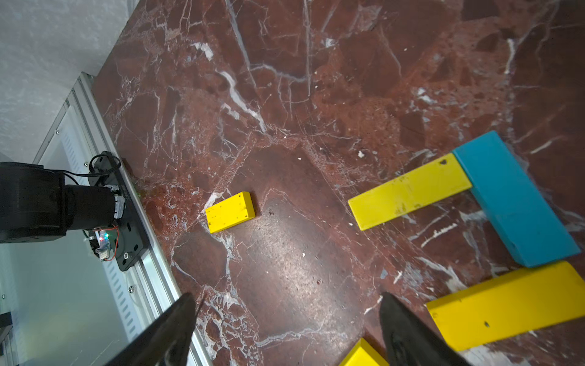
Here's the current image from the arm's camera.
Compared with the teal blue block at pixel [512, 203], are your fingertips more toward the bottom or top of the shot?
Bottom

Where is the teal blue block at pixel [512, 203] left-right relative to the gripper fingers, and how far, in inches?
Right: 6.4 inches

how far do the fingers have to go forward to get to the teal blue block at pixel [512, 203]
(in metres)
Approx. 0.066 metres

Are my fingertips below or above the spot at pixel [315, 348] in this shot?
Above

